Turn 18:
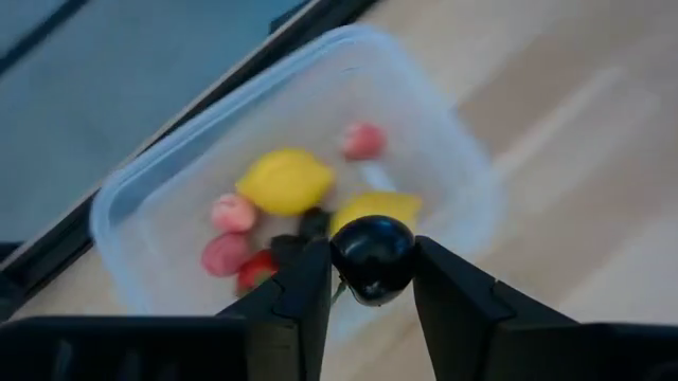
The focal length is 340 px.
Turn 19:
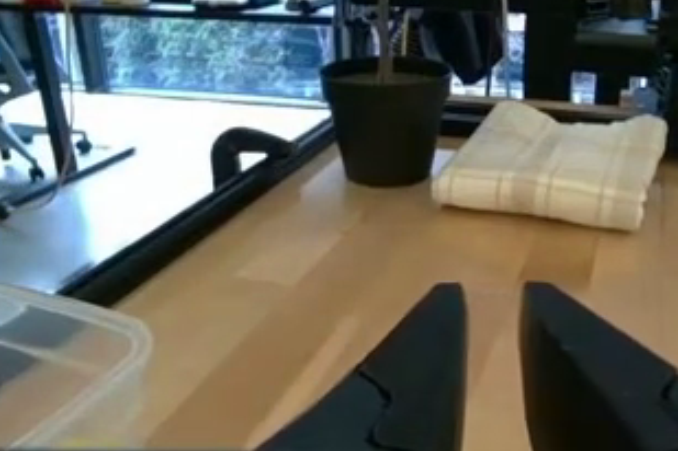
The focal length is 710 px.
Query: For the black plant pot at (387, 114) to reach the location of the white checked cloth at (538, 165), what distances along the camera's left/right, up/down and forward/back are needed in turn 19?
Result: right 4.9 inches, down 1.7 inches, back 1.1 inches
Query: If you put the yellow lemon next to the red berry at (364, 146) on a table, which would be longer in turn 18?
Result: the yellow lemon
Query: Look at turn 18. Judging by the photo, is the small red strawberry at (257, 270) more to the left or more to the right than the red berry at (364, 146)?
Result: left
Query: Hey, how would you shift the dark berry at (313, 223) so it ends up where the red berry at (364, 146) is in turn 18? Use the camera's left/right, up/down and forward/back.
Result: right 1.3 inches, up 2.1 inches, forward 0.8 inches
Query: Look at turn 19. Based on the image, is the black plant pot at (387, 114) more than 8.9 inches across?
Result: no
